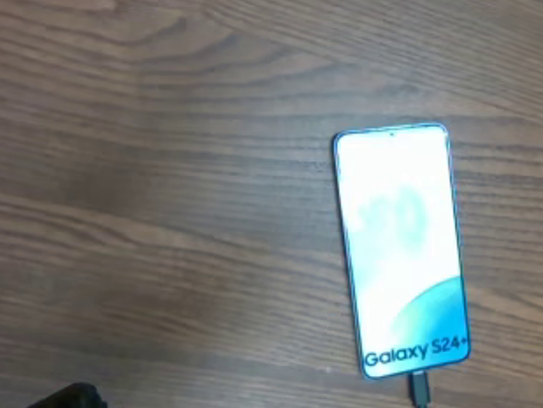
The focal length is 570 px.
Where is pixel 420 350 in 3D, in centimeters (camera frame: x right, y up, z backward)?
(9.6, -9.4, -35.5)

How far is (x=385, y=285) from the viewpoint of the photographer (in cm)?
35.4

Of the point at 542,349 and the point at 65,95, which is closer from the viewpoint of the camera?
the point at 65,95

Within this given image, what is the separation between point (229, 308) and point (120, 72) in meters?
0.15

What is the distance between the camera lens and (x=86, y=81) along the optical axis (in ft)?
1.14

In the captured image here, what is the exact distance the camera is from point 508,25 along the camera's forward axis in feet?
1.21

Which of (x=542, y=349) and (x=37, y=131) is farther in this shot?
(x=542, y=349)

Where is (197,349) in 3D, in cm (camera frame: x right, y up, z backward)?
(-4.2, -8.7, -35.4)

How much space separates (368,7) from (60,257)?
0.772 feet

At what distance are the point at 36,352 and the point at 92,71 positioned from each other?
161 millimetres

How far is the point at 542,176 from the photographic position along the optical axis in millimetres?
371

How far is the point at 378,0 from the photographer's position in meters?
0.36

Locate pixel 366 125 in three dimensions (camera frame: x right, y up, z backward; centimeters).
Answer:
(6.1, 5.0, -36.0)

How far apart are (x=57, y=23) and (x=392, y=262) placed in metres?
0.24

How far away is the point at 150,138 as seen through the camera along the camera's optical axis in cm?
35.1

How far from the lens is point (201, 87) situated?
35.2 cm

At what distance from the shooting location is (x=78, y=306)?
0.35 m

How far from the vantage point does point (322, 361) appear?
36.0 centimetres

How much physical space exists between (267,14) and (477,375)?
271mm

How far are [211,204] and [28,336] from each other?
123mm
